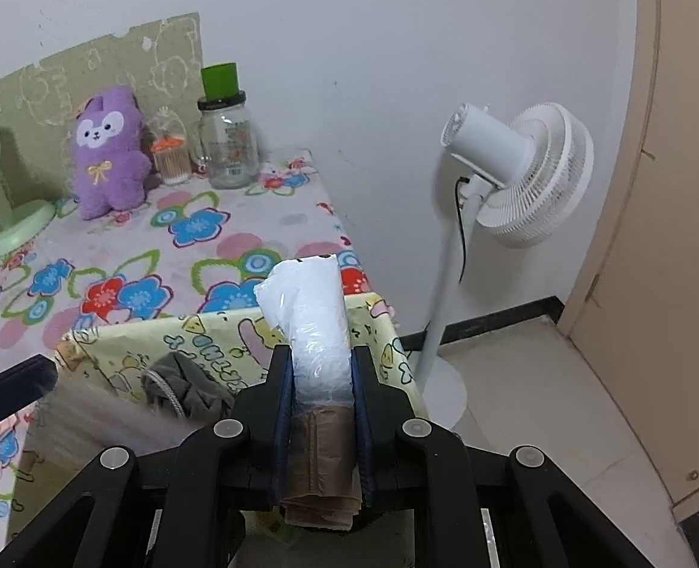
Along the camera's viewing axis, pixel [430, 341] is 37.4 in out.
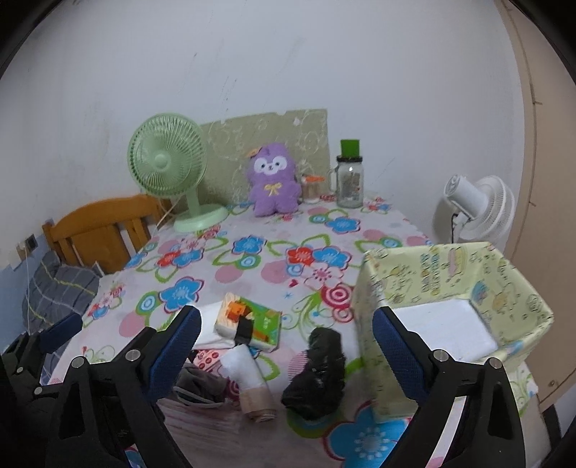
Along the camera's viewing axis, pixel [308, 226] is 20.2 in out.
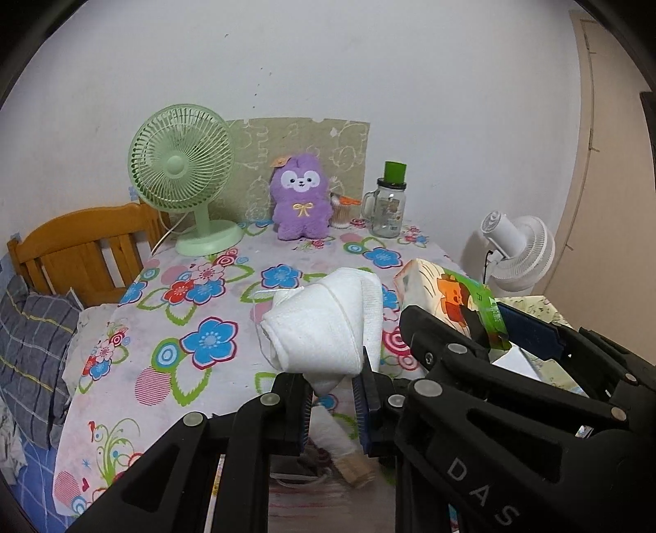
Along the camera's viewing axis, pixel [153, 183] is 13.8 in out.
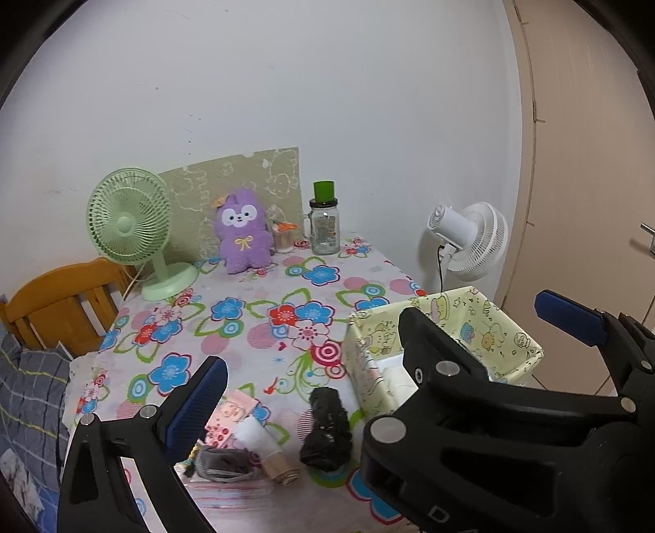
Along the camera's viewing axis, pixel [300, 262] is 24.7 in out.
